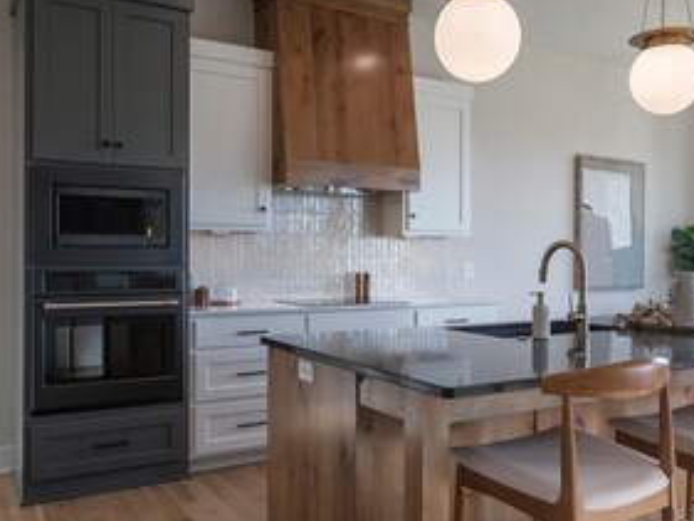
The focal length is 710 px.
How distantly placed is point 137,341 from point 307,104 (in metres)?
1.69

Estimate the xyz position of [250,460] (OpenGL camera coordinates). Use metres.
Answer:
(-0.54, -1.14, -4.09)

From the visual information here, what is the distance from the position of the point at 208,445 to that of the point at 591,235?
384 centimetres

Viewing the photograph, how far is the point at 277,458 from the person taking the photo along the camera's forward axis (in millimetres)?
2587

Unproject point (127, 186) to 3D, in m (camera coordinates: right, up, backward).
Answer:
(-1.10, 0.37, -3.69)

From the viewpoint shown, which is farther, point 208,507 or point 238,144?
point 238,144

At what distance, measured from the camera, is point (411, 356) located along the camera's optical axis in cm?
211

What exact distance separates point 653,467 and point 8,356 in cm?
339

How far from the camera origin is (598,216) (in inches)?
243

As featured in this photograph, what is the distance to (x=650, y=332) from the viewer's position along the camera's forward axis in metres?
2.73

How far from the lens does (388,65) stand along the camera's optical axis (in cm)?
464

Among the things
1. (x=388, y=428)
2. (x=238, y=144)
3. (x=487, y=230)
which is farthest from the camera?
(x=487, y=230)

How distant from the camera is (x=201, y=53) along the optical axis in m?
4.09

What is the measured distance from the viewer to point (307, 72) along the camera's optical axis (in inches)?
171

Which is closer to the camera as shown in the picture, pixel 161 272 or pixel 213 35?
pixel 161 272

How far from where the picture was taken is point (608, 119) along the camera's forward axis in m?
6.25

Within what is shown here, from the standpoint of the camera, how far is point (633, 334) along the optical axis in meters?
2.69

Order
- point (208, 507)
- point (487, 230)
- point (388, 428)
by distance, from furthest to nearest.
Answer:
point (487, 230)
point (208, 507)
point (388, 428)

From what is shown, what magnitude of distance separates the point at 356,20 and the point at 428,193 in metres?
1.24

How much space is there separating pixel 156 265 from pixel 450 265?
2.43 metres

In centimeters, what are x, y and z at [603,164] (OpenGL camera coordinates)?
(229, 85, -617)

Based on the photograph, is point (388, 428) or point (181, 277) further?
point (181, 277)

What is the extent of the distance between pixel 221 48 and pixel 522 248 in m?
2.93
